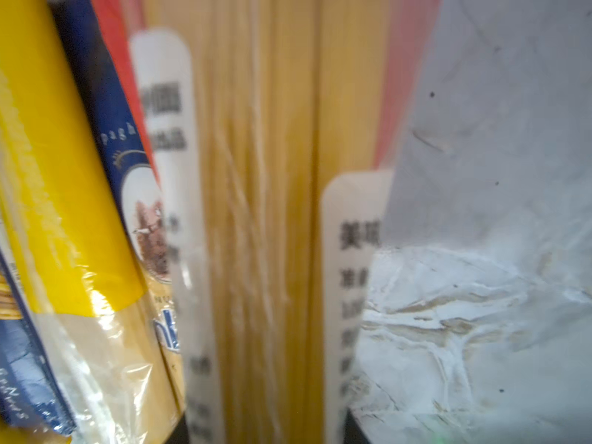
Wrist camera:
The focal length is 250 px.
true distance the spot at (26, 318) to the spot at (182, 417): 5.8 in.
true distance the spot at (443, 295) to the spot at (397, 331): 1.2 in.
true distance the spot at (480, 374) to the spot at (497, 105): 5.3 in.
